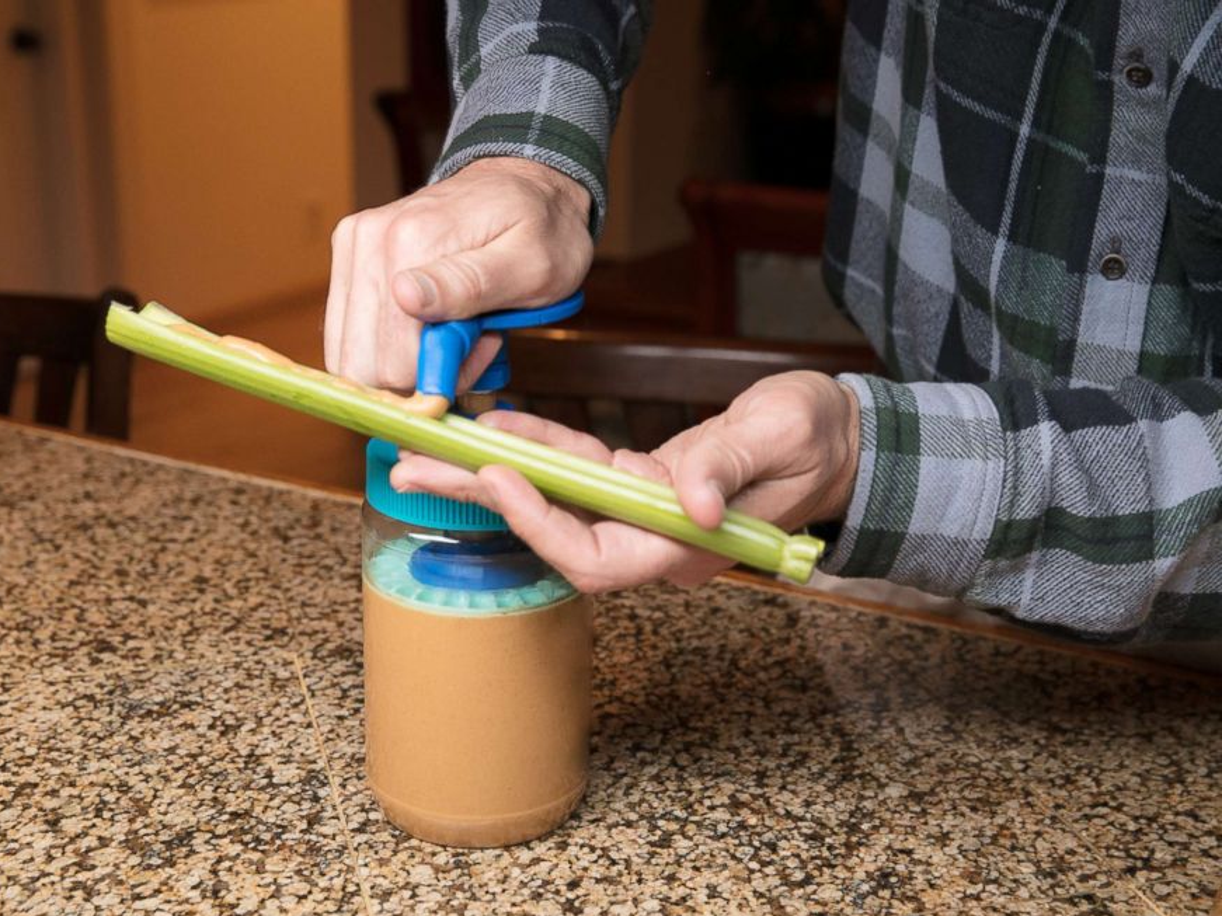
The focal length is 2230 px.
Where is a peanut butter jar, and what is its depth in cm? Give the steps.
Position in the image: (469, 671)
Opposite edges: (390, 446), (511, 842)
Apparent size = sqrt((511 - 390)**2 + (842 - 446)**2) = 414 px
Real size ~ 17.5 cm
Depth = focal length * real size / apparent size = 2230 * 17.5 / 414 = 94.3 cm
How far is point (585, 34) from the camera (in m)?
1.13
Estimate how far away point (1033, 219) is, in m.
1.17
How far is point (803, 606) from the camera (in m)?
1.24
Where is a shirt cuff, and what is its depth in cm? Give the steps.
Position in the image: (922, 486)
Opposite edges: (908, 584), (936, 385)
Apparent size = sqrt((936 - 908)**2 + (584 - 385)**2) = 201 px
Real size ~ 8.7 cm
Depth = focal length * real size / apparent size = 2230 * 8.7 / 201 = 96.5 cm
